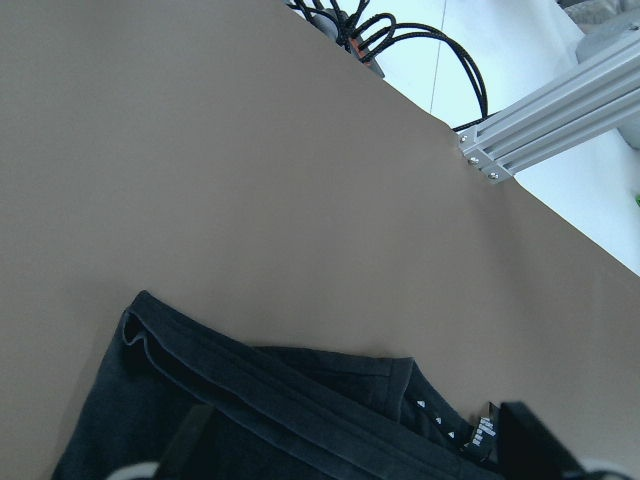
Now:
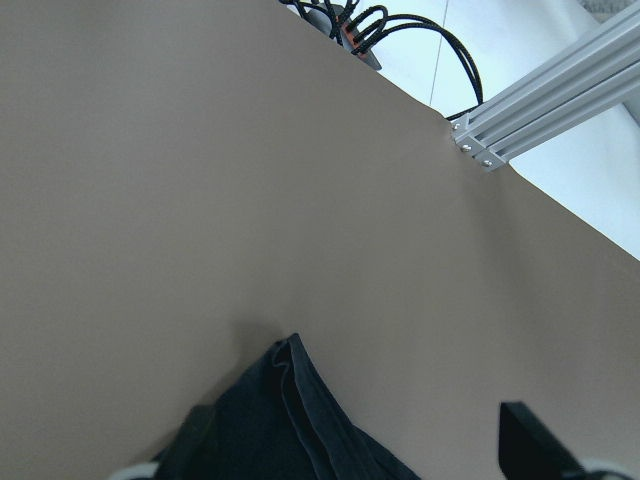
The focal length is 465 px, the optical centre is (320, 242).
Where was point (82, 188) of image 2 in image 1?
[96, 205]
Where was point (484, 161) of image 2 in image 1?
[491, 174]
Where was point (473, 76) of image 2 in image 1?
[478, 87]
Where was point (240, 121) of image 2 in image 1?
[254, 133]
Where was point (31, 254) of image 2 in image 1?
[44, 278]
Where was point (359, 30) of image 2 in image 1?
[364, 37]
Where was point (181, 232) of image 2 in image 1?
[198, 251]
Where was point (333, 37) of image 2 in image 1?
[341, 44]
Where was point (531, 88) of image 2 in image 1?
[543, 103]
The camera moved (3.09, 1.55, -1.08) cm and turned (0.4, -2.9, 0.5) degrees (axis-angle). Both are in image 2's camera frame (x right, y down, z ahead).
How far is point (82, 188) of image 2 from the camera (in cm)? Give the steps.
Same point in image 1: (96, 205)
Lens distortion: small
Corrected for the turn = (96, 205) rotated by (-0.4, 2.9, -0.5) degrees = (124, 211)
Shift in x = 124 - 82 = 42 px
Pixels from centre = 124 - 320 = -196 px
Depth = (focal length * move right - pixels from centre * move ahead) / shift = (465 * 3.09 - (-196) * (-1.08)) / 42 = (1436.85 - 211.68) / 42 = 1225.17 / 42 = 29.2 cm
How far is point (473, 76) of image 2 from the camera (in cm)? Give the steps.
Same point in image 1: (478, 87)
Lens distortion: small
Corrected for the turn = (478, 87) rotated by (-0.4, 2.9, -0.5) degrees = (503, 86)
Shift in x = 503 - 473 = 30 px
Pixels from centre = 503 - 320 = 183 px
Depth = (focal length * move right - pixels from centre * move ahead) / shift = (465 * 3.09 - 183 * (-1.08)) / 30 = (1436.85 - (-197.64)) / 30 = 1634.49 / 30 = 54.5 cm
